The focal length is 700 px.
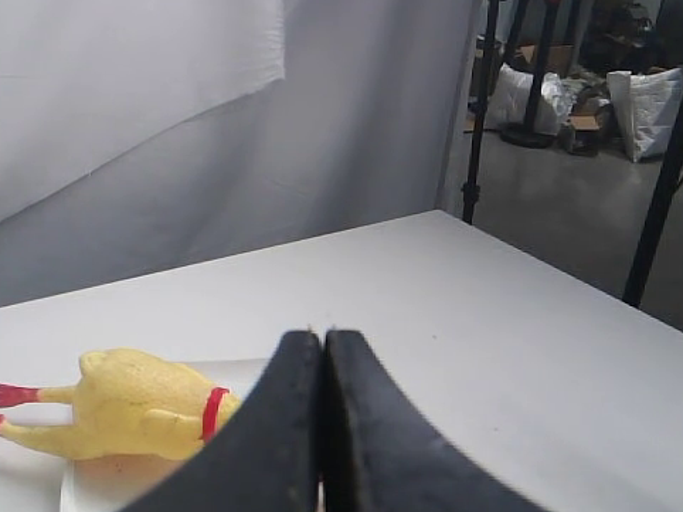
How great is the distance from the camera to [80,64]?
95.1 cm

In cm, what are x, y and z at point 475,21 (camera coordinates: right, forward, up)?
(26.7, 138.8, 46.7)

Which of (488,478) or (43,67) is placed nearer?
(488,478)

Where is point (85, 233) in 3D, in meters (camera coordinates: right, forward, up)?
(-0.398, 1.075, 0.035)

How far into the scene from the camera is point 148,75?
1.019m

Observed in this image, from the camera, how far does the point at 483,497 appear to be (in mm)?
69

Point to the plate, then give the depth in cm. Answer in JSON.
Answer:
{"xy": [92, 494], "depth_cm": 56.5}

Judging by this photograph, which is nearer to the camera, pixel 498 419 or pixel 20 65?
pixel 498 419

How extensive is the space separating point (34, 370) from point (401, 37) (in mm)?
883

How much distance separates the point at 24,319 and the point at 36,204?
27.0 centimetres

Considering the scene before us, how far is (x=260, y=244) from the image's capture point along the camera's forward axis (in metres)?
1.292

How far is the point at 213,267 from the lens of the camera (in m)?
0.946

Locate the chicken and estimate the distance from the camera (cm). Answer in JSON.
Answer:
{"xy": [128, 404], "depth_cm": 55.5}

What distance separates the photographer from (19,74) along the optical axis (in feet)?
2.973

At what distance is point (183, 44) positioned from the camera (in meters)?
1.029

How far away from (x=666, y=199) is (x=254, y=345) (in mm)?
1021

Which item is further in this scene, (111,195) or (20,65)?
(111,195)

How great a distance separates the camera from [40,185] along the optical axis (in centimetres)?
99.1

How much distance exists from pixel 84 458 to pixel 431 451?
21.84 inches
